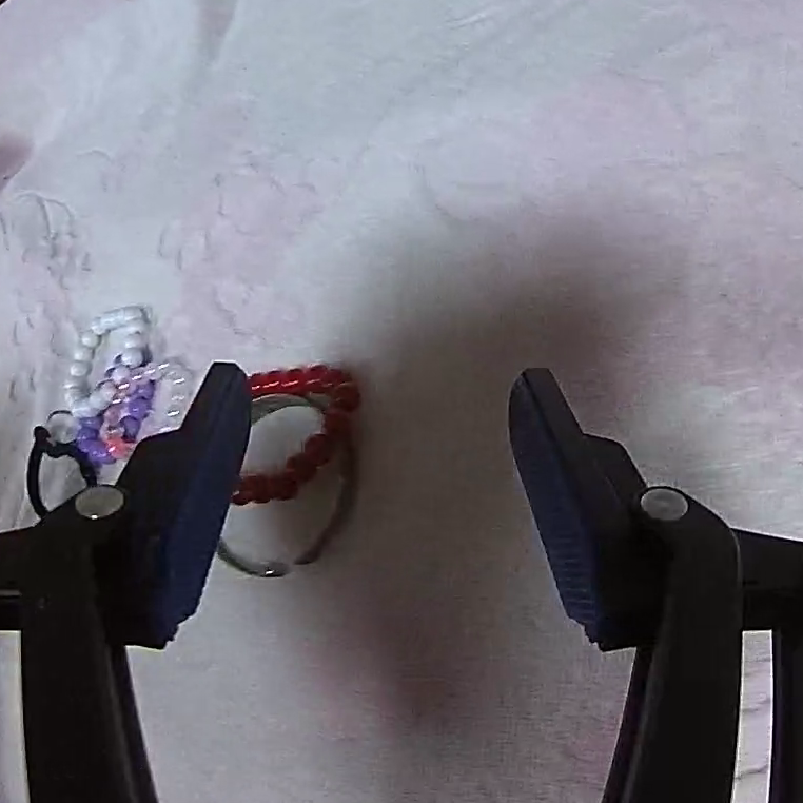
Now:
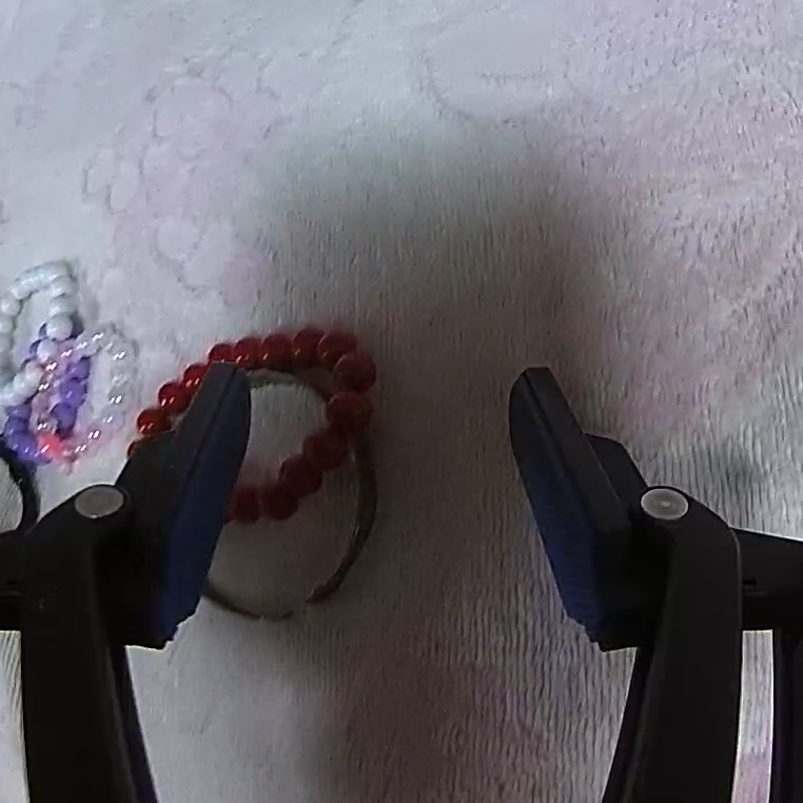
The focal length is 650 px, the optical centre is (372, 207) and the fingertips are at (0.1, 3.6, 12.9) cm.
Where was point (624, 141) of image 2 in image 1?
[555, 238]
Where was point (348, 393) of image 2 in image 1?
[341, 411]
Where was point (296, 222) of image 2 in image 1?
[320, 289]
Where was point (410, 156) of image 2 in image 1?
[405, 243]
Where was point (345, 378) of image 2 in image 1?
[340, 400]
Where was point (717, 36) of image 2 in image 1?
[638, 157]
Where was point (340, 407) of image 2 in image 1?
[333, 421]
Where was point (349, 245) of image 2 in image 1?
[354, 307]
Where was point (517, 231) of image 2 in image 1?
[472, 302]
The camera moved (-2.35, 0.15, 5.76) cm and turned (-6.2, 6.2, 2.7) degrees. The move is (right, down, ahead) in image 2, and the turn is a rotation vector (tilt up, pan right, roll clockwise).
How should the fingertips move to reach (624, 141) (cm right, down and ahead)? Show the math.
Same point in image 1: (555, 238)
Lens distortion: small
With the camera's turn undone = (555, 238) rotated by (6.2, -6.2, -2.7) degrees = (481, 161)
Shift in x = 481 - 624 = -143 px
Pixels from centre = 481 - 372 = 109 px
Depth = (focal length · move right - pixels from centre · move ahead) / shift = (650 · (-2.35) - 109 · 5.76) / (-143) = (-1527.5 - 627.84) / (-143) = -2155.34 / (-143) = 15.1 cm
Right of the camera ≈ 6.2 cm
Down from the camera ≈ -1.6 cm
From the fingertips = (right, down, depth) - fingertips = (6.2, -1.6, 15.1) - (0.1, 3.6, 12.9) = (6.1, -5.2, 2.2) cm
If I closed now, would that point be between the fingertips? no
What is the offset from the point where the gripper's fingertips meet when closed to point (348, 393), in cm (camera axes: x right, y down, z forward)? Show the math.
Same point in image 1: (341, 411)
Lens distortion: small
With the camera's turn undone = (341, 411) rotated by (6.2, -6.2, -2.7) degrees = (280, 340)
Shift in x = 280 - 348 = -68 px
Pixels from centre = 280 - 372 = -92 px
Depth = (focal length · move right - pixels from centre · move ahead) / shift = (650 · (-2.35) - (-92) · 5.76) / (-68) = (-1527.5 - (-529.92)) / (-68) = -997.58 / (-68) = 14.7 cm
Right of the camera = (x - centre x) · depth / focal length = (348 - 372) · 14.7 / 650 = -0.5 cm
Down from the camera = (y - centre y) · depth / focal length = (393 - 207) · 14.7 / 650 = 4.2 cm
From the fingertips = (right, down, depth) - fingertips = (-0.5, 4.2, 14.7) - (0.1, 3.6, 12.9) = (-0.6, 0.6, 1.8) cm
If I closed now, would that point be between the fingertips? no
